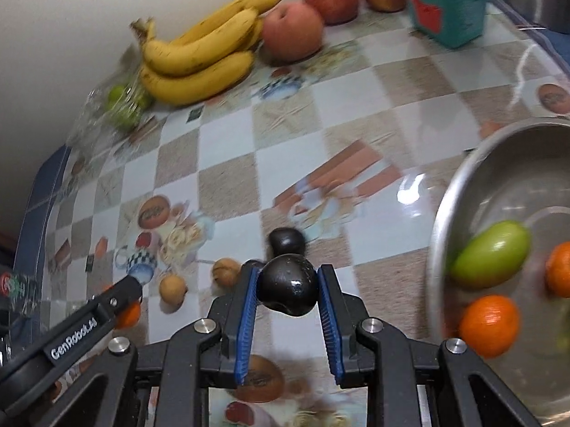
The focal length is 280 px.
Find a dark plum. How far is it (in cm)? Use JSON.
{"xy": [287, 286], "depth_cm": 10.9}
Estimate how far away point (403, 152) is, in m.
0.206
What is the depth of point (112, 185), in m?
0.341
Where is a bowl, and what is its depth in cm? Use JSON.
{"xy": [460, 187], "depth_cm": 15.1}
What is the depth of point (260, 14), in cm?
29.6
